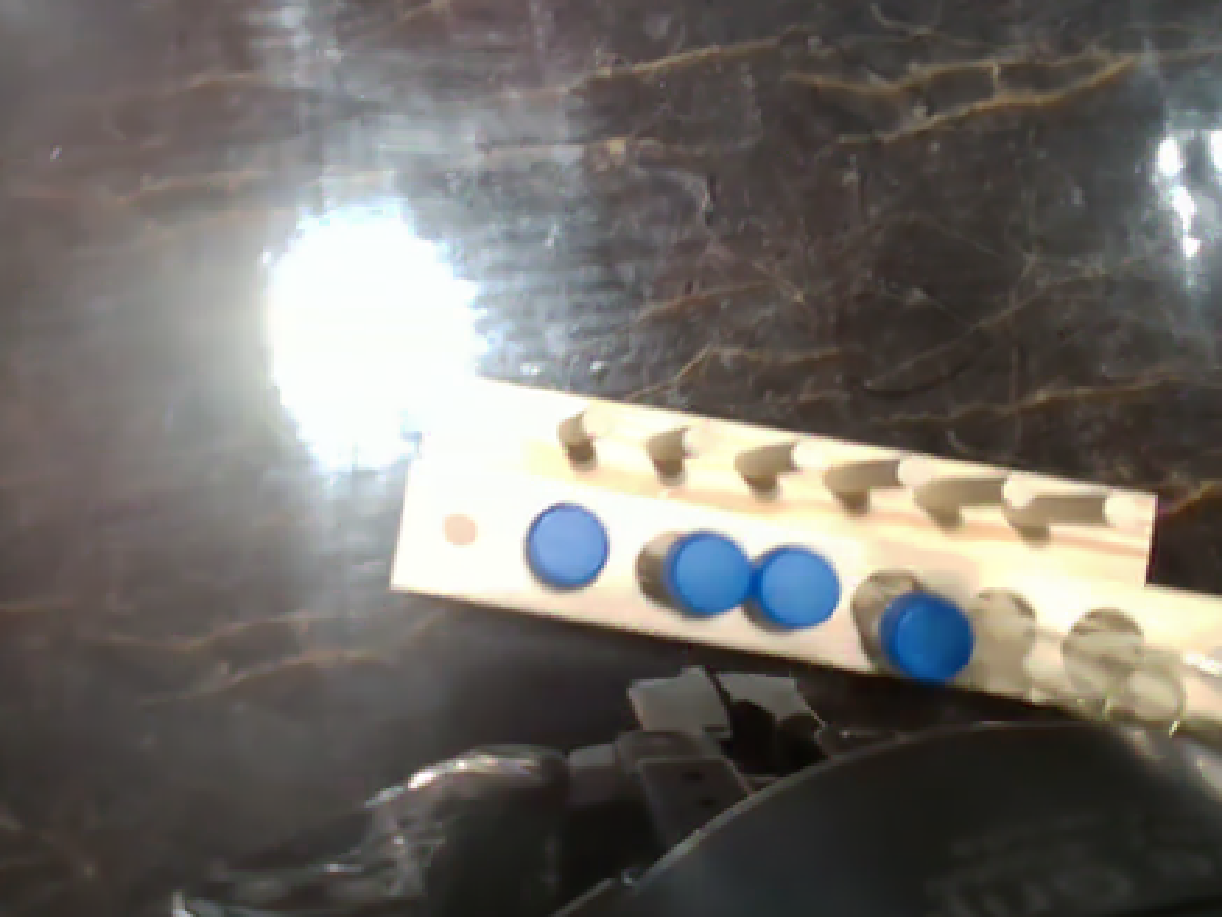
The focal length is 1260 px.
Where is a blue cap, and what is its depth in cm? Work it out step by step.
Pixel: (566, 535)
Opposite edges: (567, 504), (567, 588)
Size in the image = 588 - 504 = 84 px
True size ≈ 2.0 cm
Distance from the camera = focal length × true size / size in the image = 1260 × 2.0 / 84 = 30.0 cm
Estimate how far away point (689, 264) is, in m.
0.421
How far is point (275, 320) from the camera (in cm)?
41.5
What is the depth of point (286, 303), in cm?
41.5
